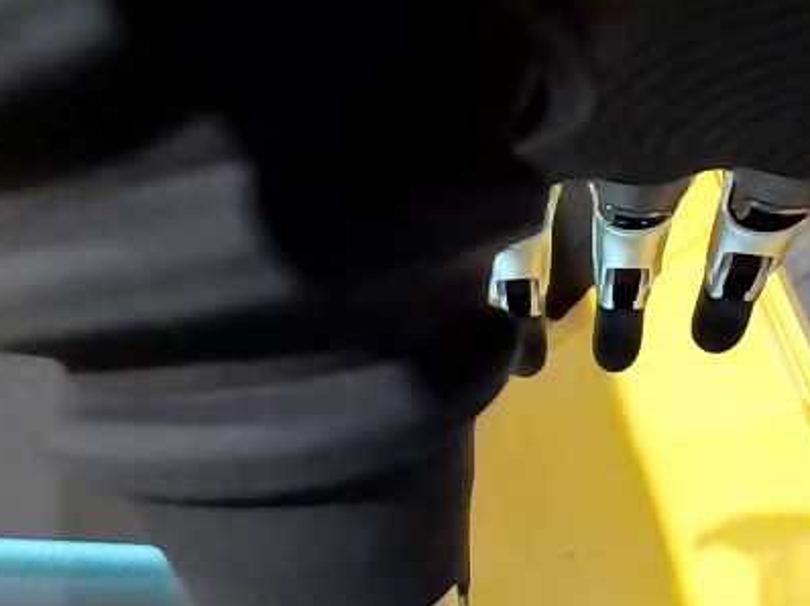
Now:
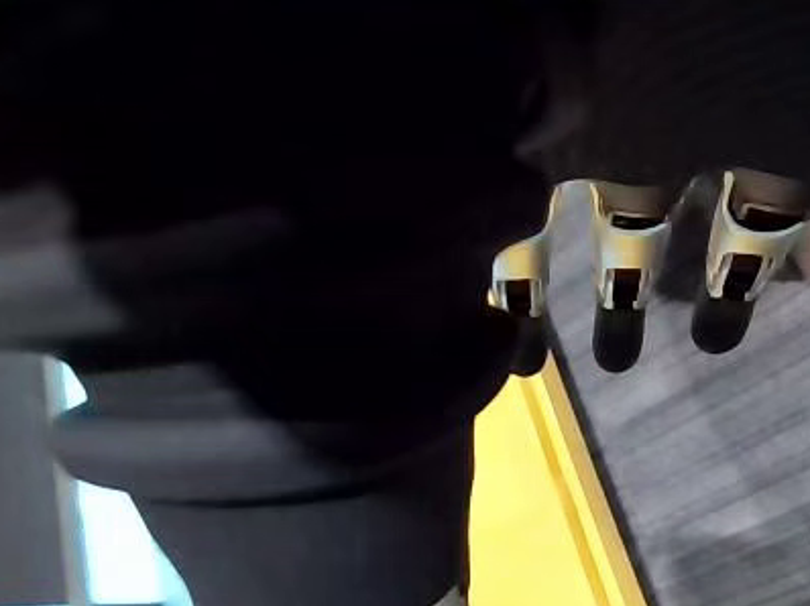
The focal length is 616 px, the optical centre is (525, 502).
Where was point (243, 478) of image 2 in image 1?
on the gripper
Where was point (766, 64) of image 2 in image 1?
on the gripper
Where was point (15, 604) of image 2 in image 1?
hidden
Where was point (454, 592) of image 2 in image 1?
on the gripper
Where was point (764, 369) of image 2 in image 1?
out of view
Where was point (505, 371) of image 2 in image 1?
on the gripper
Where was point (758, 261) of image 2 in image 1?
on the gripper
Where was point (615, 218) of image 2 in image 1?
on the gripper
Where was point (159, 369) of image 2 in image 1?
on the gripper
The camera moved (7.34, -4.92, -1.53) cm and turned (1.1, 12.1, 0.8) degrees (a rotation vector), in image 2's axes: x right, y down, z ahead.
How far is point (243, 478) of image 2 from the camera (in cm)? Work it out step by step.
In image 1: it moves with the camera, so can't triangulate
Depth by eye ≈ 5.2 cm
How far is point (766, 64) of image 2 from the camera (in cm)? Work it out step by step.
In image 1: it moves with the camera, so can't triangulate
Depth by eye ≈ 5.9 cm
